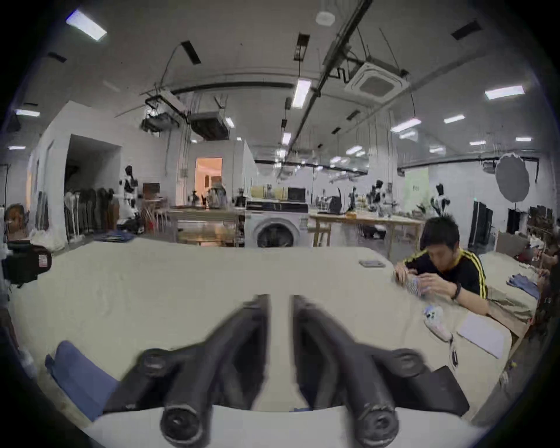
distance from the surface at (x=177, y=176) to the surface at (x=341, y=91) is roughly 23.2 feet
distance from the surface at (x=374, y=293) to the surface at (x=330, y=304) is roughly 0.7 feet
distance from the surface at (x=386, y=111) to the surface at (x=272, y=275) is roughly 27.5 feet
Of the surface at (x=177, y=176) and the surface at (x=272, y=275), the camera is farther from the surface at (x=177, y=176).
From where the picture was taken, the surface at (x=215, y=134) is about 17.6 feet away.
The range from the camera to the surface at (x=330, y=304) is 1.6 feet.
